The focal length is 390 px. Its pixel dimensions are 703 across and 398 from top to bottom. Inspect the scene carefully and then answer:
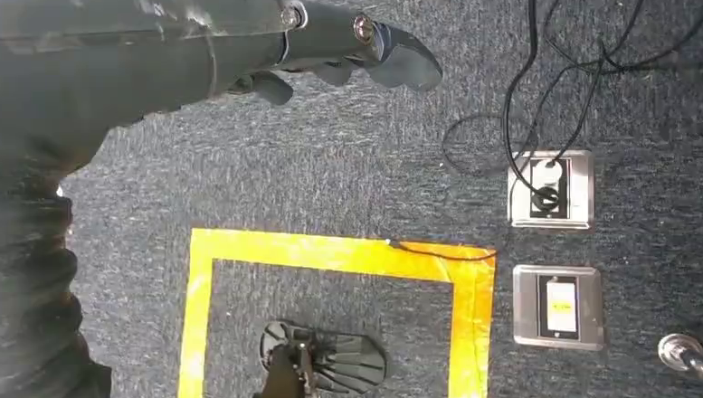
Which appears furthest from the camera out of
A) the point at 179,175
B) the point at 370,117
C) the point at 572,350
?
the point at 179,175

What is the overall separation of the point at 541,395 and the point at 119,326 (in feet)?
2.684

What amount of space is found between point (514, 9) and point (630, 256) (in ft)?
1.279

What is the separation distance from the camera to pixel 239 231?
72.4cm

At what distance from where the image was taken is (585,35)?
1.812 ft

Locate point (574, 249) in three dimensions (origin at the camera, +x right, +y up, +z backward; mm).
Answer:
(306, -69, -532)

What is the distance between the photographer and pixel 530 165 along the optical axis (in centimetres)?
55.3

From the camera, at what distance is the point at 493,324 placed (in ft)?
1.821

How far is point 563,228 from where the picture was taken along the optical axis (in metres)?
0.537

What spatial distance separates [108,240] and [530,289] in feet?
2.793

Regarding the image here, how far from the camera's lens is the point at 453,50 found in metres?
0.607

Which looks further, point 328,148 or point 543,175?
point 328,148

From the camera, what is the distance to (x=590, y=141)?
53.7cm

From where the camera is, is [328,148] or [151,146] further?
[151,146]

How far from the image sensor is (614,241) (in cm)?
51.8

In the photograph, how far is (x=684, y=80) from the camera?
516mm

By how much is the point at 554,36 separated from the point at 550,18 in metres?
0.028

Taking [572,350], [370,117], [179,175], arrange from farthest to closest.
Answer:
[179,175] > [370,117] > [572,350]

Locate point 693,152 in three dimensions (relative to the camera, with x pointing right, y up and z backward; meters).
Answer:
(0.446, 0.061, -0.505)

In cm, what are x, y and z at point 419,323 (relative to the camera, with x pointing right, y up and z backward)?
(10.4, -19.2, -59.4)

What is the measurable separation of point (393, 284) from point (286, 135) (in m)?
0.321

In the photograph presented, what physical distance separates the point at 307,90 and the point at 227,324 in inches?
18.07

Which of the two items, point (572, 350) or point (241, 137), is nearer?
point (572, 350)
